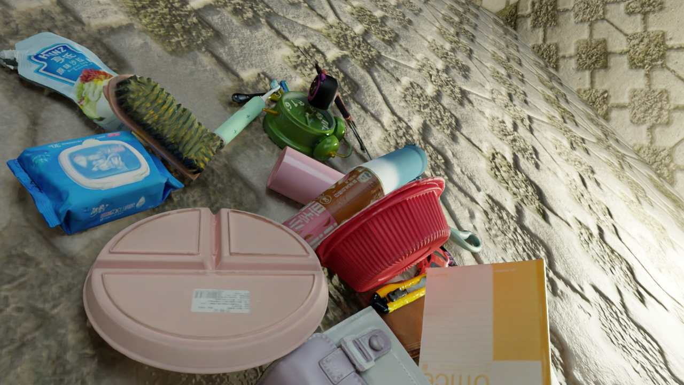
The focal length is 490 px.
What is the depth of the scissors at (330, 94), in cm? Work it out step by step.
Edges: (316, 62), (370, 160)
True span across the view ≈ 20.6 cm
Apparent span = √((370 - 316)² + (160 - 62)²) = 112 px
Depth = focal length · true span / apparent span = 490 · 20.6 / 112 = 90.1 cm
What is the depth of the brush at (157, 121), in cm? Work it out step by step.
Edges: (111, 78), (209, 162)
True span across the view ≈ 15.4 cm
Apparent span = √((209 - 111)² + (162 - 78)²) = 129 px
Depth = focal length · true span / apparent span = 490 · 15.4 / 129 = 58.5 cm
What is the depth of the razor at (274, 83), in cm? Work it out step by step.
Edges: (233, 102), (287, 84)
True span across the view ≈ 9.8 cm
Apparent span = √((287 - 233)² + (102 - 84)²) = 57 px
Depth = focal length · true span / apparent span = 490 · 9.8 / 57 = 84.2 cm
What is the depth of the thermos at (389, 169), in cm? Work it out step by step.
Edges: (358, 166), (428, 161)
True span across the view ≈ 12.0 cm
Apparent span = √((428 - 358)² + (166 - 161)²) = 70 px
Depth = focal length · true span / apparent span = 490 · 12.0 / 70 = 84.0 cm
